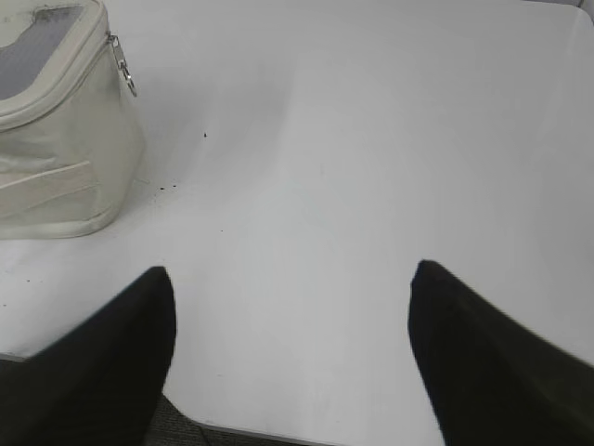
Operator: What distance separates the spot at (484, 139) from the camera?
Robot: The camera is 465 millimetres from the spot at (484, 139).
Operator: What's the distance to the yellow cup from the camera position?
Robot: No yellow cup in view, so I can't say.
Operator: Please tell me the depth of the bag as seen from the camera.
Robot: Roughly 299 millimetres from the viewpoint.
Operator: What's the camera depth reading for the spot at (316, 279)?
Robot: The depth is 376 millimetres.
